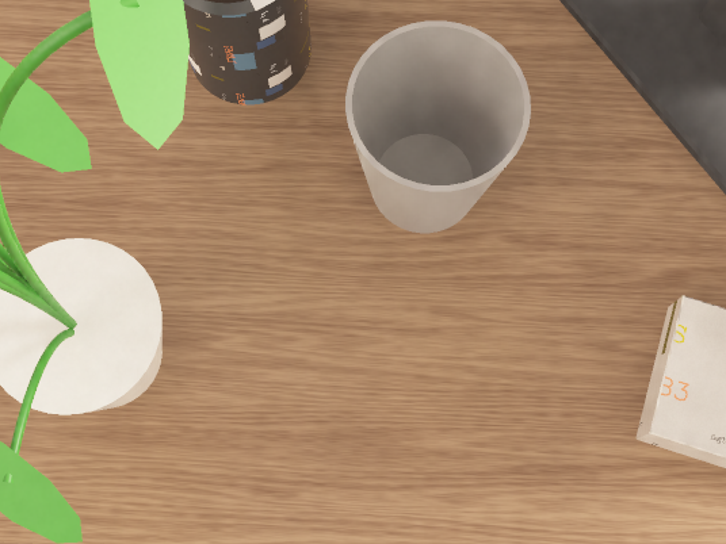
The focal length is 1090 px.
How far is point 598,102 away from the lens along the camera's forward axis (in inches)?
24.67

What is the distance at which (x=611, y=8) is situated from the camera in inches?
24.82

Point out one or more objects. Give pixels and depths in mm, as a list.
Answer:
- cup (435, 121): 602 mm

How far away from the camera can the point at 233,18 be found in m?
0.517

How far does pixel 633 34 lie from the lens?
626 millimetres

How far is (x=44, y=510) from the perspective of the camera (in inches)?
17.73

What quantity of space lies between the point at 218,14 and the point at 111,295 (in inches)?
5.63

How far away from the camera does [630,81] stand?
24.65 inches

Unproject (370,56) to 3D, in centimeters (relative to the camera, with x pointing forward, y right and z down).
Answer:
(51.4, 0.4, -10.2)

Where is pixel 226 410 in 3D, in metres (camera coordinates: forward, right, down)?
(0.581, -0.072, 0.073)

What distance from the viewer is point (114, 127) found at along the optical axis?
62.0 cm

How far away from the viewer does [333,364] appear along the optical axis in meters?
0.587
